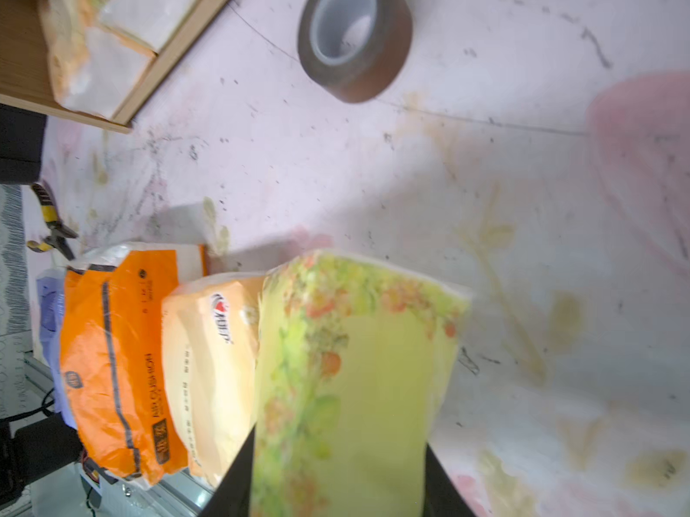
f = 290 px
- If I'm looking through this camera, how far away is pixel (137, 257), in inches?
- Looks like 8 in.
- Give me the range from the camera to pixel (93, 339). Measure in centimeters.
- The camera is 19 cm from pixel (93, 339).
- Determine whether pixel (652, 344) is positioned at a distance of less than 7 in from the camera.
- yep
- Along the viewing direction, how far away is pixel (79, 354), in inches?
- The camera is 7 in from pixel (79, 354).
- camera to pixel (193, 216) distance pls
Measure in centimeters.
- It's about 25 cm away.
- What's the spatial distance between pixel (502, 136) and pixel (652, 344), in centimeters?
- They're about 10 cm apart.
